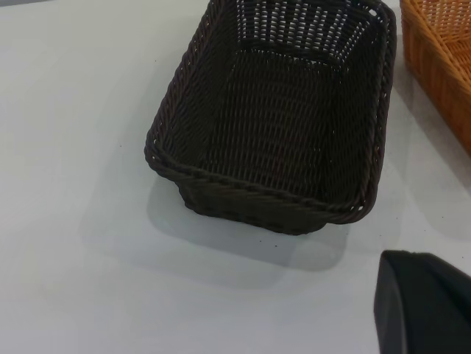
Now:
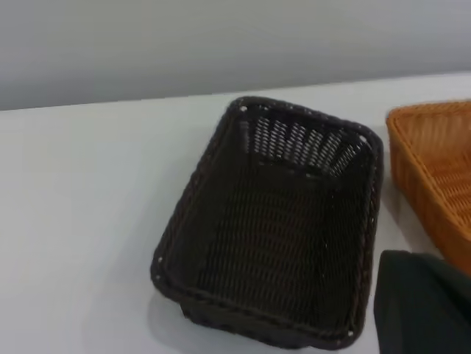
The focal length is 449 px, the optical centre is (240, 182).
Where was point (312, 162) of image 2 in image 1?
[317, 46]
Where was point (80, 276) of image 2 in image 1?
[75, 172]
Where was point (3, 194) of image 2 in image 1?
out of view
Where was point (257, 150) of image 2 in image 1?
[255, 35]
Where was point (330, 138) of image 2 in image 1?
[337, 15]
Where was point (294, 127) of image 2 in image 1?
[296, 5]
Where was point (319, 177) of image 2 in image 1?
[325, 63]
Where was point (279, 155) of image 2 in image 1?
[280, 39]
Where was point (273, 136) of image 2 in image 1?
[273, 17]
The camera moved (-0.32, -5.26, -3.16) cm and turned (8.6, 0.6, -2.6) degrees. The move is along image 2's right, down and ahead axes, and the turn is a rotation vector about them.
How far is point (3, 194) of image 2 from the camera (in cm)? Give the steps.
In image 1: out of view, so can't triangulate
Depth by eye ≈ 58.3 cm
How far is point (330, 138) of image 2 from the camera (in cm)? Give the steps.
In image 1: (337, 15)
Lens distortion: small
With the camera's turn undone = (337, 15) rotated by (-8.6, -0.6, 2.6) degrees = (334, 93)
Disparity in y = 93 − 138 = -45 px
Pixels from centre = 93 − 182 = -89 px
Depth = (focal length × move down − pixels from centre × move ahead) / disparity = (449 × (-5.26) − (-89) × (-3.16)) / (-45) = (-2361.74 − 281.24) / (-45) = -2642.98 / (-45) = 58.7 cm
